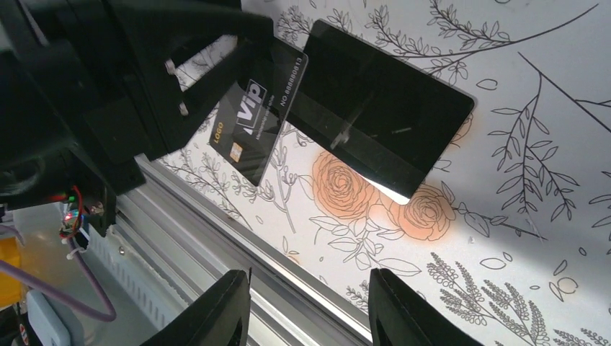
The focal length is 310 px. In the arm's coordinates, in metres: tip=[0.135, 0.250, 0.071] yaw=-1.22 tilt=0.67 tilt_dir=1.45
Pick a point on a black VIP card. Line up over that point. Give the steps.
Black VIP card: at (255, 102)
Going straight down, the gripper lands at: (393, 228)
Gap right in the image ≈ -0.087 m
Gap up in the image ≈ 0.063 m
Image right, in the arm's axes = (cos(yaw), sin(yaw)) = (cos(-1.22), sin(-1.22)) = (0.344, -0.939)
Image up, in the arm's axes = (-sin(yaw), cos(yaw)) = (0.939, 0.344)
Move = gap right × image right + gap up × image up = -0.087 × (0.344, -0.939) + 0.063 × (0.939, 0.344) = (0.029, 0.103) m
Target = tip + move = (0.135, 0.250) + (0.029, 0.103) = (0.164, 0.353) m
Distance to move = √(0.029² + 0.103²) = 0.107 m
Lined up before moving (within 0.02 m)? 0.107 ≥ 0.02, so no
